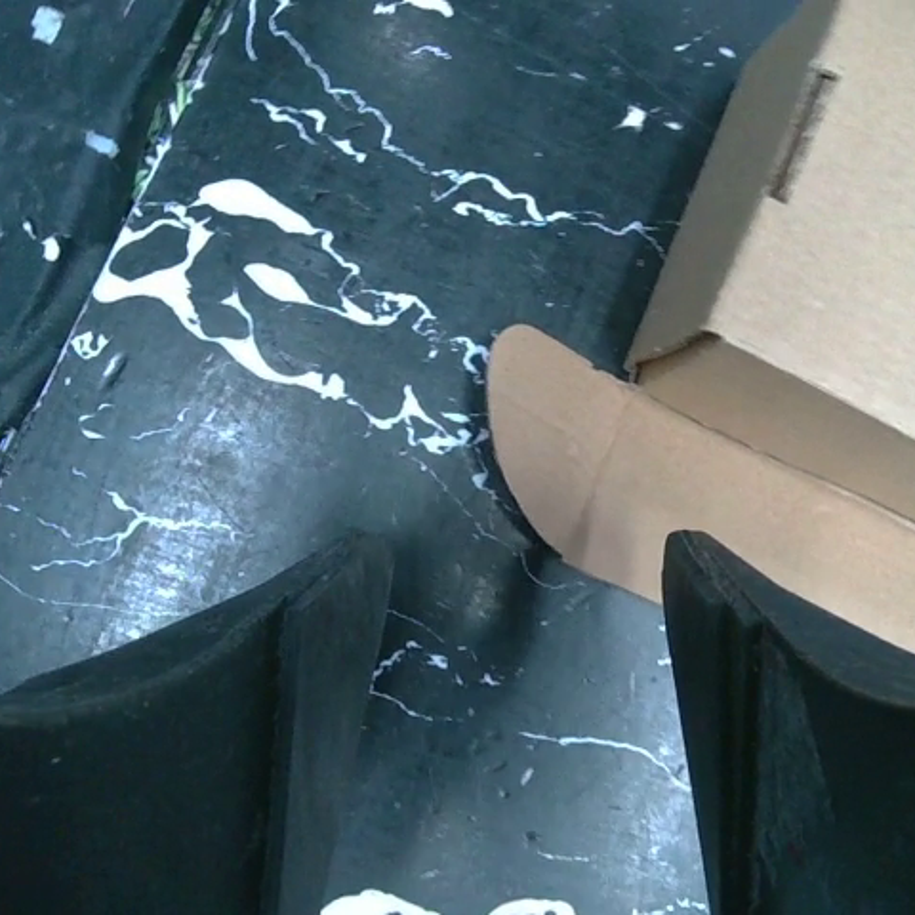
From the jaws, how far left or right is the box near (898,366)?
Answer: Roughly 0.076 metres right for the box.
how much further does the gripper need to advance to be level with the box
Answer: Looks like 0.026 metres.
